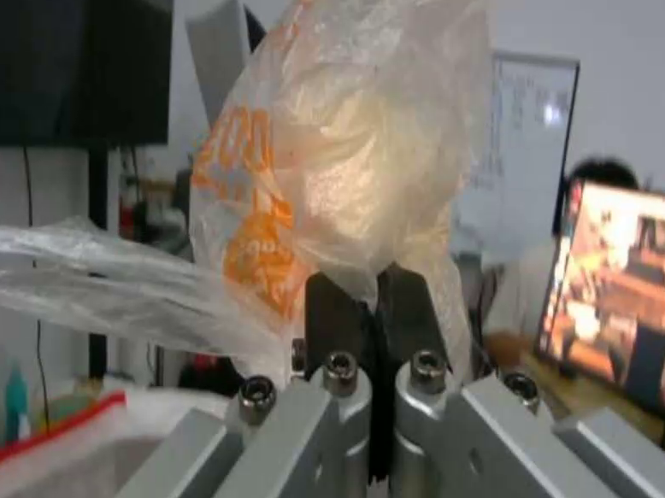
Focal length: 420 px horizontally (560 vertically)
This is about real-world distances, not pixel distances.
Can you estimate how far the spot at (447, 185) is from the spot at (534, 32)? 2.894 meters
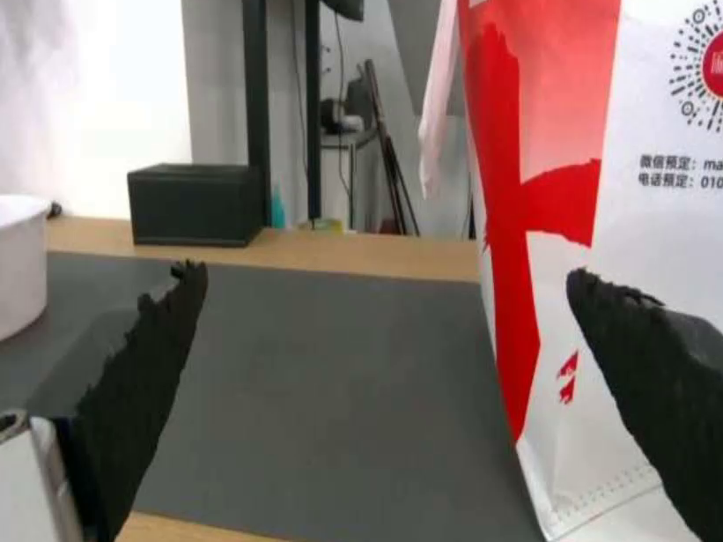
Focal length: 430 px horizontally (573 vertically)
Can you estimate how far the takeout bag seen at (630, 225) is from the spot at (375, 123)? 2.678 meters
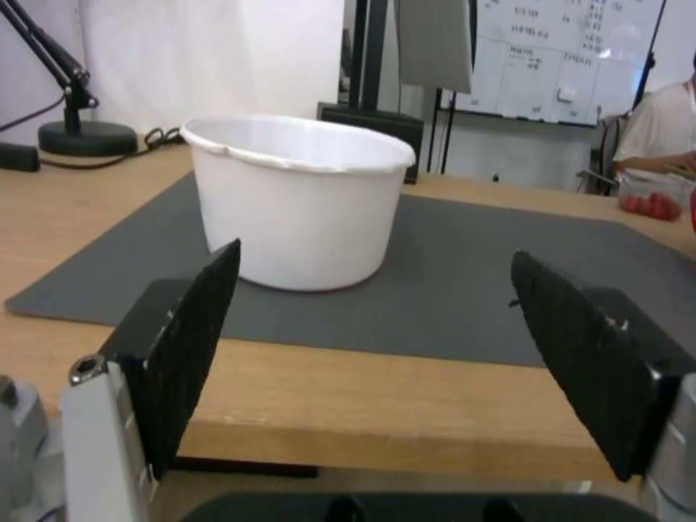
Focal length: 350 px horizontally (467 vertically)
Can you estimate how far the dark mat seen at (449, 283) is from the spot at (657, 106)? 2.114 meters
